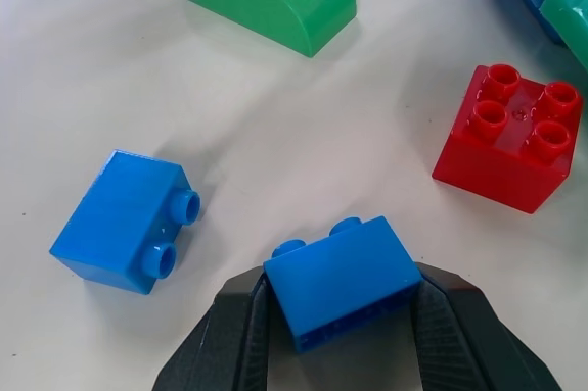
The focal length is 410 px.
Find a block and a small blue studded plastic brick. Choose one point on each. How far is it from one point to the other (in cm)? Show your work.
Block: pixel (510, 145), depth ≈ 10.4 cm
Small blue studded plastic brick: pixel (117, 239), depth ≈ 9.1 cm
Difference across the image ≈ 9.8 cm
Depth difference = 10.4 − 9.1 = 1.3 cm
Straight-line distance = √(difference across the image² + depth difference²) = √(9.8² + 1.3²) = 9.9 cm
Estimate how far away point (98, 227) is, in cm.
9.2
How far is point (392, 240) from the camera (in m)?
0.09
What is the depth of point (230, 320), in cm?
7.1
